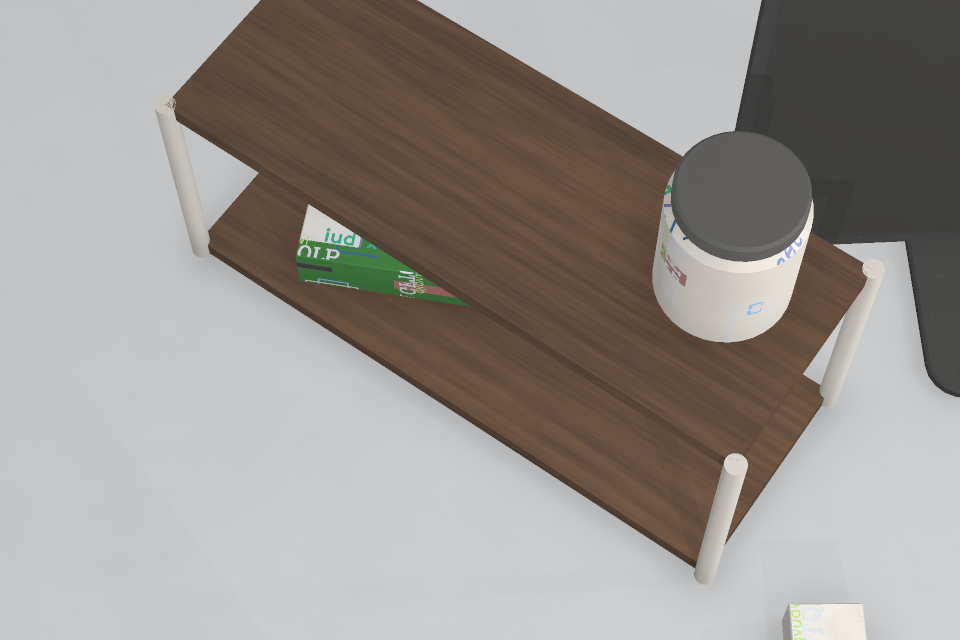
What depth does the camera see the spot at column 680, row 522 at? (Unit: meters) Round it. 1.4
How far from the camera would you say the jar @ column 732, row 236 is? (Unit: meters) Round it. 1.1
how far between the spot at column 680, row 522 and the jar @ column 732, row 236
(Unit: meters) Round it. 0.3
